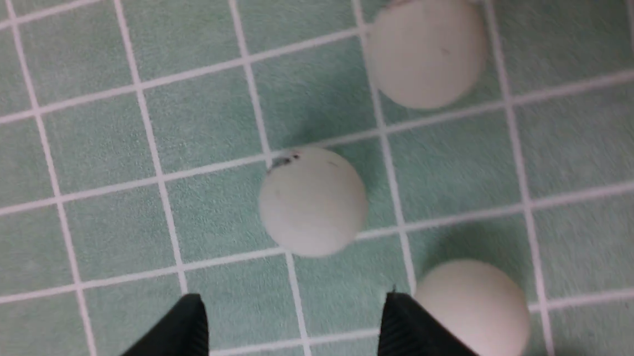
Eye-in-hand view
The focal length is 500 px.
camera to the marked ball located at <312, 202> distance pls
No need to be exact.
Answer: ~18 centimeters
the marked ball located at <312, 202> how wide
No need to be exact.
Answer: ~4 centimeters
